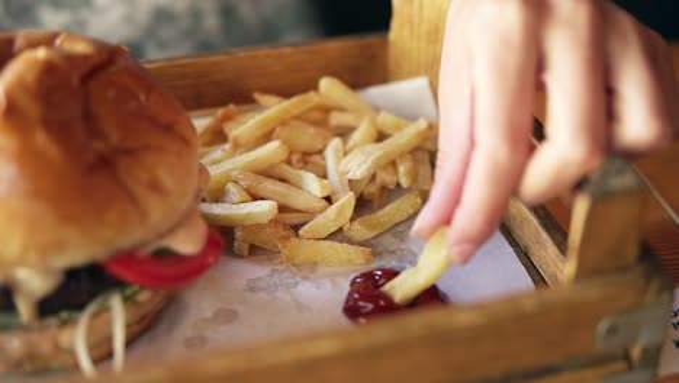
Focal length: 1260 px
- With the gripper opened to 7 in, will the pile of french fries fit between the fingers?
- yes
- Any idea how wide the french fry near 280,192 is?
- My estimate is 0.4 in.
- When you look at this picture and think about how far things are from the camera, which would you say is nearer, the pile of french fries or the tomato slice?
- Pretty sure it's the tomato slice.
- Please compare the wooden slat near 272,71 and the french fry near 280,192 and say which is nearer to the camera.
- the french fry
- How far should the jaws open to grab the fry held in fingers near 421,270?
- Close to 0.4 in.
